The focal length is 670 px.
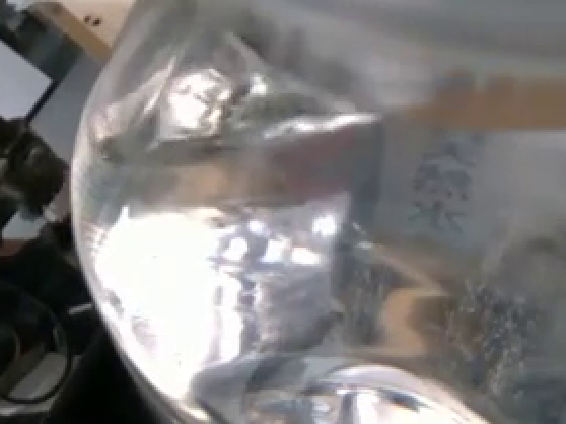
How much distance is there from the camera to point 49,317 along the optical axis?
2.005ft

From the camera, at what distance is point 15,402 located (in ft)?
1.951

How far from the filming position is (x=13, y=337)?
596 millimetres

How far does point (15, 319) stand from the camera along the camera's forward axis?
1.976ft
